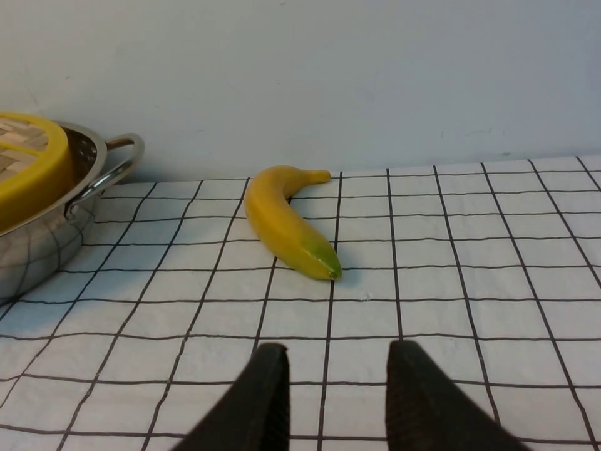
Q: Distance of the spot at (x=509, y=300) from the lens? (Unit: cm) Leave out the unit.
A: 40.0
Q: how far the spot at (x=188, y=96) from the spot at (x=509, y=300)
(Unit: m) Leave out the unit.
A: 0.358
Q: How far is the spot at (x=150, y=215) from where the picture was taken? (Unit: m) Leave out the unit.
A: 0.561
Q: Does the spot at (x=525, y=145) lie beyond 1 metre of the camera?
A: No.
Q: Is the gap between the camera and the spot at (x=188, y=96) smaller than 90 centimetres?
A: Yes.
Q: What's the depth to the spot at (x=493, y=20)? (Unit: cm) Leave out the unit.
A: 51.2
